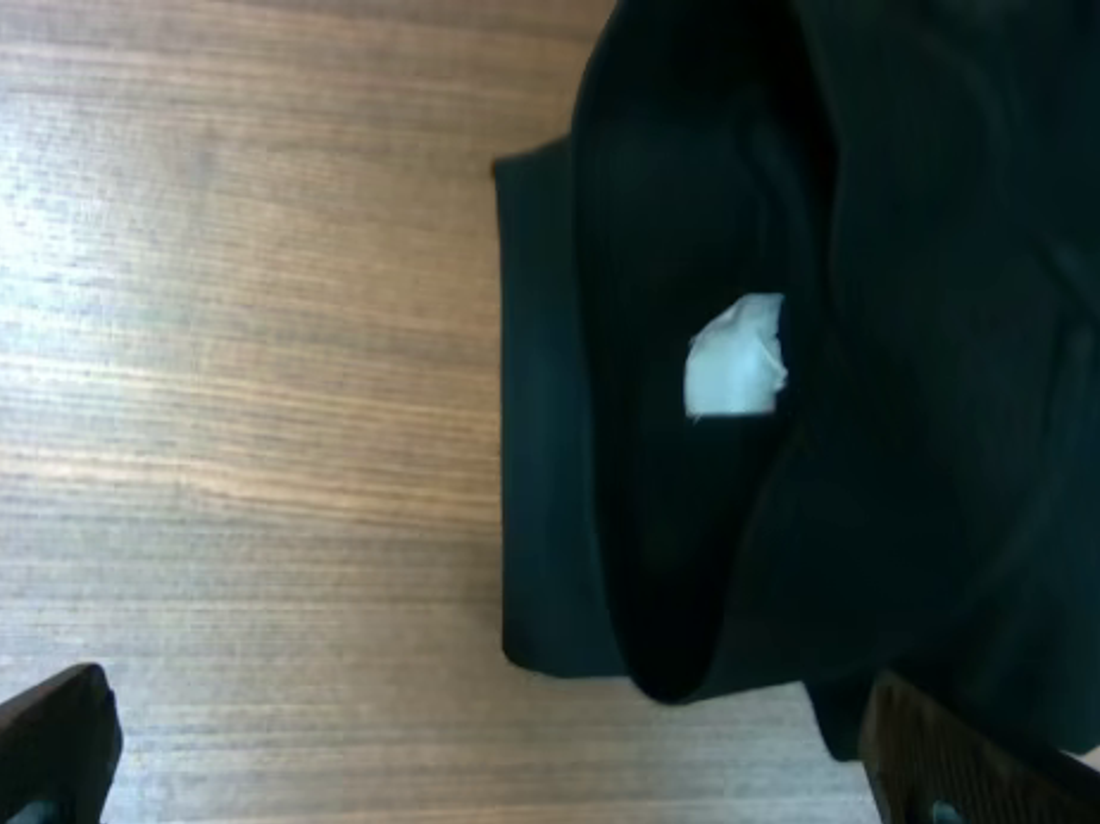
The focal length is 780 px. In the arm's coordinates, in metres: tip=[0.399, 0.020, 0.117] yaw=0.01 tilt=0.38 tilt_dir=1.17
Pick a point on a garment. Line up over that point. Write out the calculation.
Garment: pixel (953, 167)
Spot straight below the gripper: (422, 498)
Offset right in the picture ≈ 0.159 m
Offset up in the picture ≈ 0.099 m
Picture right, in the arm's axes = (cos(yaw), sin(yaw)) = (cos(0.01), sin(0.01)) = (1.000, 0.010)
Picture up, in the arm's axes = (-sin(yaw), cos(yaw)) = (-0.010, 1.000)
Move = offset right · picture right + offset up · picture up = 0.159 · (1.000, 0.010) + 0.099 · (-0.010, 1.000) = (0.158, 0.101) m
New position = tip + move = (0.399, 0.020) + (0.158, 0.101) = (0.557, 0.121) m
Distance to move = √(0.158² + 0.101²) = 0.188 m
Lined up already (within 0.02 m)? 0.188 ≥ 0.02, so no
